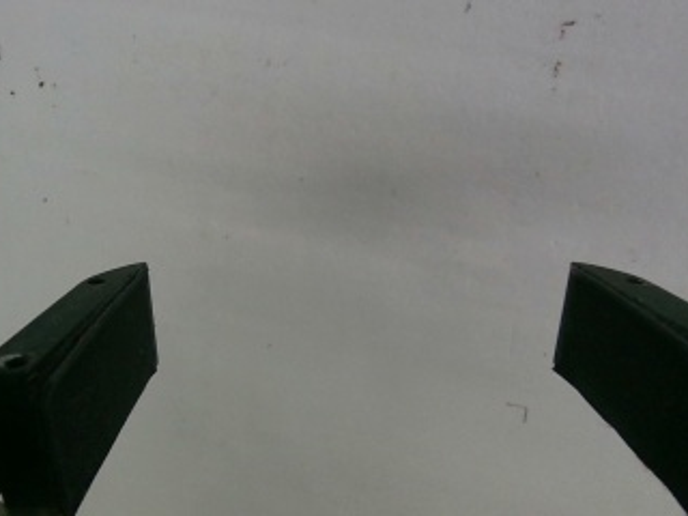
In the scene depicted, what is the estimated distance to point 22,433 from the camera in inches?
2.25

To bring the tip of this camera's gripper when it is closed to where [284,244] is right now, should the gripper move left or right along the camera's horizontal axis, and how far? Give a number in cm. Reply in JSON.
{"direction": "left", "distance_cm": 2.1}

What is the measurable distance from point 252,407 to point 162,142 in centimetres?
10.1

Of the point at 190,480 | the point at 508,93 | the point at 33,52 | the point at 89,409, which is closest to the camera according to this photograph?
the point at 89,409

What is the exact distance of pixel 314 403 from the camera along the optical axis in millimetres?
168

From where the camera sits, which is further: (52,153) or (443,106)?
(52,153)

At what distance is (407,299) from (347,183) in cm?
4.3

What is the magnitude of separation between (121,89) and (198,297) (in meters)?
0.078

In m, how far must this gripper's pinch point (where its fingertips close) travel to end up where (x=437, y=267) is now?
0.048

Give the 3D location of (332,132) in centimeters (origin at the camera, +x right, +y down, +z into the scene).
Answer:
(-0.4, -4.0, 14.8)

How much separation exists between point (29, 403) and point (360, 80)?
0.401ft

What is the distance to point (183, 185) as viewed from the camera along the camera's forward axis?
160mm

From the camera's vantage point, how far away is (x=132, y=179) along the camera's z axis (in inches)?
6.39

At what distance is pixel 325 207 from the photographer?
153 mm

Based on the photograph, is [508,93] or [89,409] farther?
[508,93]

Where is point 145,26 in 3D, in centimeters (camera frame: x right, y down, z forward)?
(-6.6, -7.7, 15.1)

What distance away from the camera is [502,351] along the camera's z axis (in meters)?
0.153

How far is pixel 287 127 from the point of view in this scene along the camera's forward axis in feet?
0.492

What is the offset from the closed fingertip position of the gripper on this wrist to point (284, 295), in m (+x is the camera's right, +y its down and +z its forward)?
(-0.021, 0.007, 0.049)

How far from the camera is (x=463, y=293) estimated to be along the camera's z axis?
0.152m

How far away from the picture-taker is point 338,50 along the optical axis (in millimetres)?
143

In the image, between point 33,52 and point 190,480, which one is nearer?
point 33,52

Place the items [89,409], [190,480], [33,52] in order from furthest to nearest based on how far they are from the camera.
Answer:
1. [190,480]
2. [33,52]
3. [89,409]

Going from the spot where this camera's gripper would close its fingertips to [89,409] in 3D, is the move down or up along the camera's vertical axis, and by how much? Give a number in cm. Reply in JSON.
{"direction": "down", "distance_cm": 1.7}

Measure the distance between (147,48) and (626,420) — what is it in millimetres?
166

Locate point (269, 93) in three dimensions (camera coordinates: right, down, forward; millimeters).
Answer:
(-24, -53, 149)

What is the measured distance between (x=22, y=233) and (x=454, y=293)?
0.540 ft
